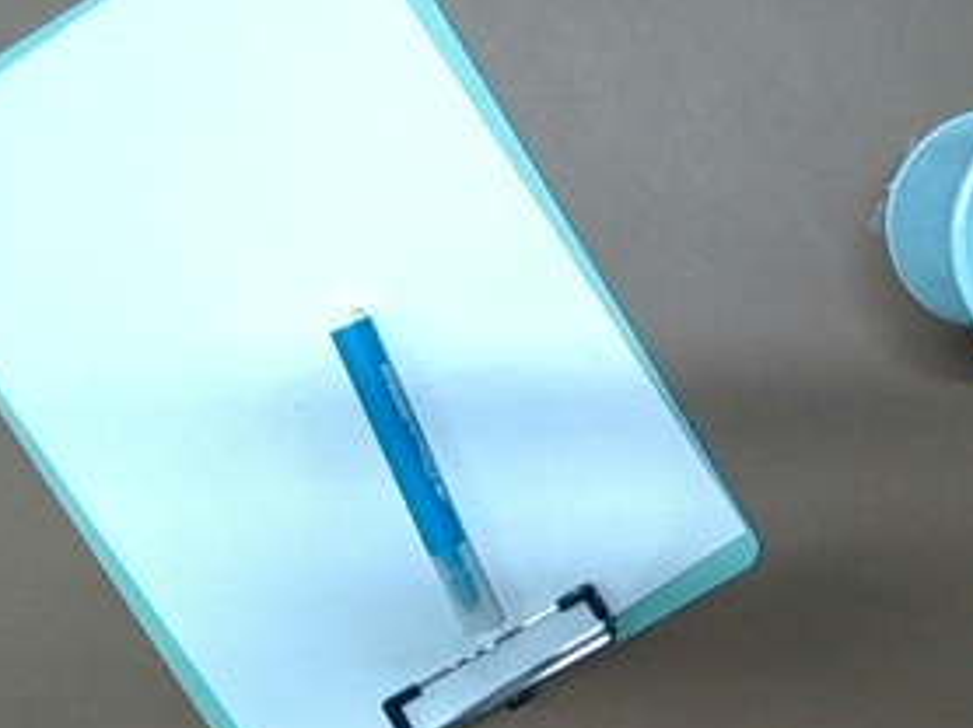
1. Which half of the photo, right or left, would you crop off to get rid of the notepad?
left
2. Bucketing x into two bins where bin 0 is the left half, which does the notepad fall in, column 1 or column 0?
column 0
